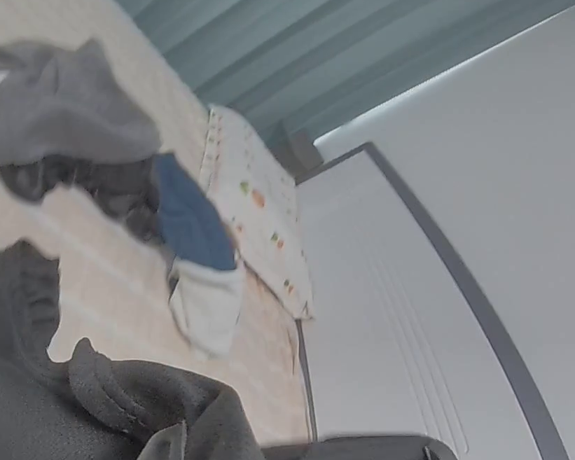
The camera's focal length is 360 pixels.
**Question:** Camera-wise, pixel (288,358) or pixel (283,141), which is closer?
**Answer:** Between pixel (288,358) and pixel (283,141), the lens is nearest to pixel (288,358).

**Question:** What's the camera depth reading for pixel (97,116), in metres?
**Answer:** Seen from the camera, pixel (97,116) lies at a depth of 0.35m.

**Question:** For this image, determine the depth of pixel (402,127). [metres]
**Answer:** The camera's distance to pixel (402,127) comes out to 1.44m.

